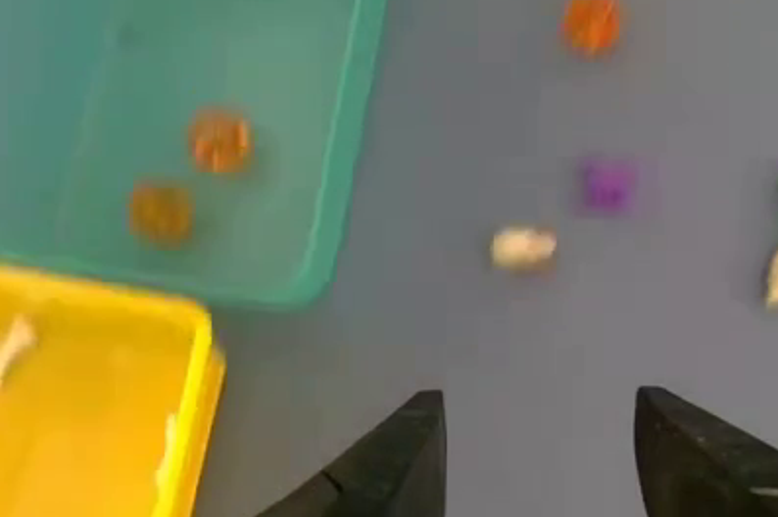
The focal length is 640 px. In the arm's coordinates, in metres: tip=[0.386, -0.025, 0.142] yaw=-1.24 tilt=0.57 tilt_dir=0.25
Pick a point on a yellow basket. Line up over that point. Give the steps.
Yellow basket: at (49, 461)
Spot straight below the gripper: (483, 440)
Offset right in the picture ≈ -0.165 m
Offset up in the picture ≈ -0.008 m
Picture right, in the arm's axes = (cos(yaw), sin(yaw)) = (cos(-1.24), sin(-1.24)) = (0.325, -0.946)
Picture up, in the arm's axes = (-sin(yaw), cos(yaw)) = (0.946, 0.325)
Move = offset right · picture right + offset up · picture up = -0.165 · (0.325, -0.946) + (-0.008) · (0.946, 0.325) = (-0.061, 0.153) m
Target = tip + move = (0.386, -0.025) + (-0.061, 0.153) = (0.325, 0.128) m
Distance to move = √((-0.061)² + 0.153²) = 0.165 m
Lined up already (within 0.02 m)? 0.165 ≥ 0.02, so no
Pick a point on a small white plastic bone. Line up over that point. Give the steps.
Small white plastic bone: at (18, 339)
Spot straight below the gripper: (483, 440)
Offset right in the picture ≈ -0.178 m
Offset up in the picture ≈ 0.037 m
Picture right, in the arm's axes = (cos(yaw), sin(yaw)) = (cos(-1.24), sin(-1.24)) = (0.325, -0.946)
Picture up, in the arm's axes = (-sin(yaw), cos(yaw)) = (0.946, 0.325)
Move = offset right · picture right + offset up · picture up = -0.178 · (0.325, -0.946) + 0.037 · (0.946, 0.325) = (-0.023, 0.180) m
Target = tip + move = (0.386, -0.025) + (-0.023, 0.180) = (0.363, 0.155) m
Distance to move = √((-0.023)² + 0.180²) = 0.181 m
Lined up already (within 0.02 m)? 0.181 ≥ 0.02, so no
